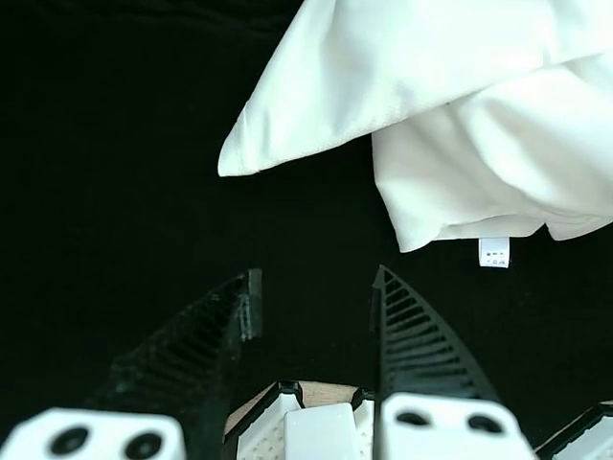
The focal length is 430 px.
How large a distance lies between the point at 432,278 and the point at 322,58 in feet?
0.460

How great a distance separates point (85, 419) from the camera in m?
0.073

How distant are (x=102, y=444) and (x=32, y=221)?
0.203m

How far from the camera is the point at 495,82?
17.1cm

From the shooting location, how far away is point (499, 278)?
25.9 cm

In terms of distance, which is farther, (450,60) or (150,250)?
(150,250)

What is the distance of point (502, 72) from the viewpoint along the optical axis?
168mm

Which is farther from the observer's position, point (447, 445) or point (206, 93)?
point (206, 93)

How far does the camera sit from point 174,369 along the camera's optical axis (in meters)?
0.090

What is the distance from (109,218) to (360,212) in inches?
5.34

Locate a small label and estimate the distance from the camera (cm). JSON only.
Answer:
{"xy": [492, 253], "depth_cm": 24.7}

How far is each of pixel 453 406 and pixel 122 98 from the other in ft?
0.655

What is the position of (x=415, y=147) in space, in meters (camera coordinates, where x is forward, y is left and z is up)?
(0.215, -0.059, 0.038)

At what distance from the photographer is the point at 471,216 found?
230 mm

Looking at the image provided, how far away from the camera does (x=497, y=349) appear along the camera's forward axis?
0.271 m

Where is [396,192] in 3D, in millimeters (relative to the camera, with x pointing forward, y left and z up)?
(229, -53, 17)

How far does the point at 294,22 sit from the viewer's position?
0.649 feet

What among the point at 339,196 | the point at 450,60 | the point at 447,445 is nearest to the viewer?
the point at 447,445
